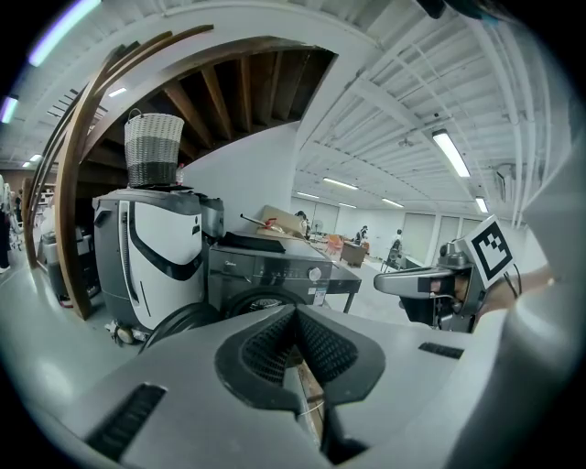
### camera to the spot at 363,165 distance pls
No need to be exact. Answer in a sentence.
In this image, the depth of the spot at 363,165 is roughly 2.9m.

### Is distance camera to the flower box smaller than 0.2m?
I don't see any flower box in this image.

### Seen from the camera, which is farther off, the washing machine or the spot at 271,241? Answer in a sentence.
Seen from the camera, of the washing machine and the spot at 271,241 the further one is the spot at 271,241.

